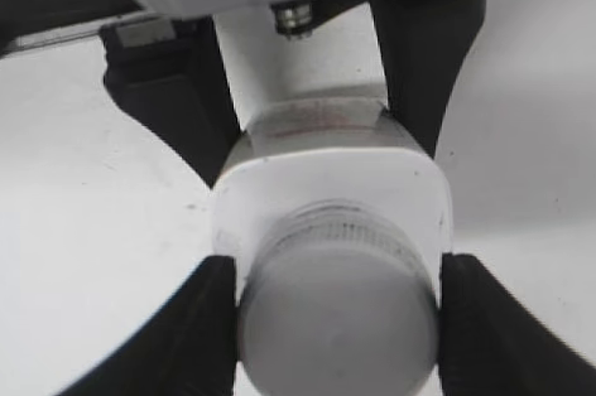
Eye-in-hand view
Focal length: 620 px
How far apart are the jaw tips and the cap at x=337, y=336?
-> 10 millimeters
